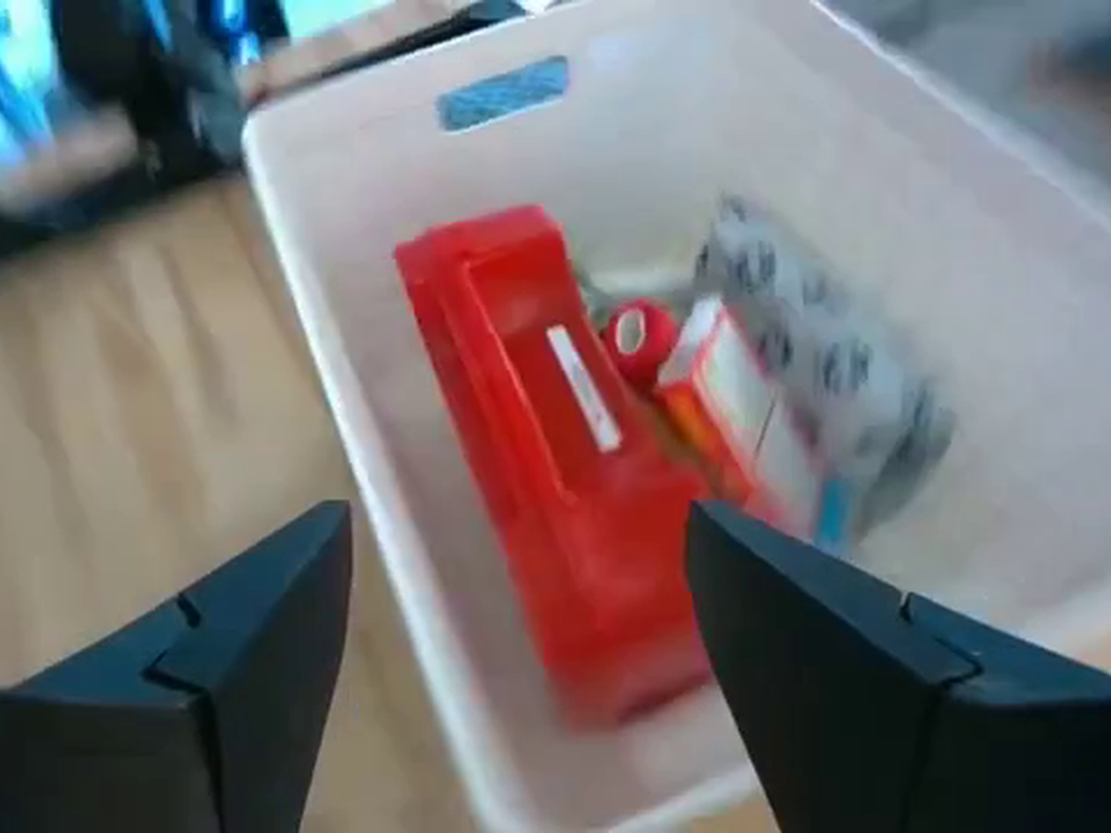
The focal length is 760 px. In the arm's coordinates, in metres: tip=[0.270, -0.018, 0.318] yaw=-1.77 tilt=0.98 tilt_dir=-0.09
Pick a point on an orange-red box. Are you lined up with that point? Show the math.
Orange-red box: at (725, 396)
Where the gripper would land, going straight down: (593, 829)
Offset right in the picture ≈ 0.079 m
Offset up in the picture ≈ 0.165 m
Picture right, in the arm's axes = (cos(yaw), sin(yaw)) = (cos(-1.77), sin(-1.77)) = (-0.198, -0.980)
Picture up, in the arm's axes = (-sin(yaw), cos(yaw)) = (0.980, -0.198)
Move = offset right · picture right + offset up · picture up = 0.079 · (-0.198, -0.980) + 0.165 · (0.980, -0.198) = (0.146, -0.110) m
New position = tip + move = (0.270, -0.018) + (0.146, -0.110) = (0.416, -0.128) m
Length of the move = √(0.146² + (-0.110)²) = 0.183 m
Lined up (within 0.02 m)? 0.183 ≥ 0.02, so no
